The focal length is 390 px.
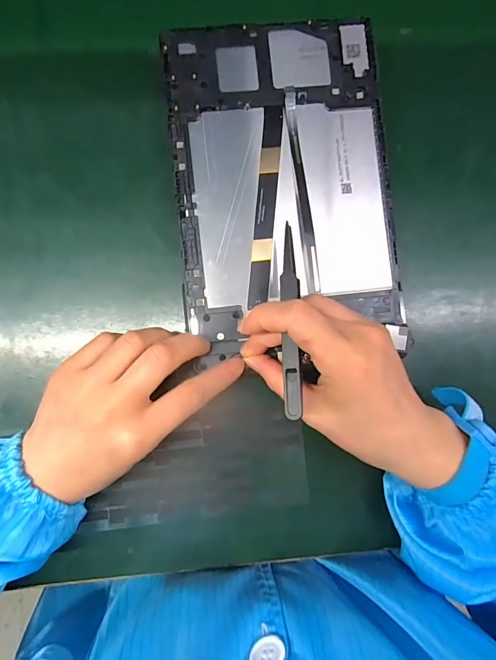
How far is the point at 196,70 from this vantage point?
27.2cm

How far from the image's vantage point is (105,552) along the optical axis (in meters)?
0.294

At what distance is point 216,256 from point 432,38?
0.261m

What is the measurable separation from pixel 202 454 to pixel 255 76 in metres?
0.278

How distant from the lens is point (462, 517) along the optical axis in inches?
9.29

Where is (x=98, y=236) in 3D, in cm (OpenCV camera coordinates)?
(-11.4, -7.1, 29.5)

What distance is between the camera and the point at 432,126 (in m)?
0.310

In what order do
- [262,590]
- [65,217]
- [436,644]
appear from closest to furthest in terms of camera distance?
[436,644], [262,590], [65,217]

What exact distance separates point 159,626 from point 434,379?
0.248 metres

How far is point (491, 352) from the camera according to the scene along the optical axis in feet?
0.994

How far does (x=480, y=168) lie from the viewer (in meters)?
0.308

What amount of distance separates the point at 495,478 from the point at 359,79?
282 millimetres

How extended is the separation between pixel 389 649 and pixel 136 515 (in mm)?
181

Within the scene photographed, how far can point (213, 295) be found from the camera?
27.0 cm

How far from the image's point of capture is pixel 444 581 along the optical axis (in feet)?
0.785

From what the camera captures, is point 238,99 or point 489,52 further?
point 489,52

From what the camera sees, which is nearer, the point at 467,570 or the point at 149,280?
the point at 467,570

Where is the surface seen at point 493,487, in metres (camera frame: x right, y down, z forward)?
(0.146, 0.093, 0.230)

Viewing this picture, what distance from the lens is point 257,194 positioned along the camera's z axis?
273mm

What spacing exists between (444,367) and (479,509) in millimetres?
105

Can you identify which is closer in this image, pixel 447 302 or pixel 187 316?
pixel 187 316

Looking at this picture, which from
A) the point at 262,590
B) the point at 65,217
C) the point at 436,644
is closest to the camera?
the point at 436,644

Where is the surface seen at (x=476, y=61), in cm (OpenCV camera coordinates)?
(18.7, -22.1, 31.8)
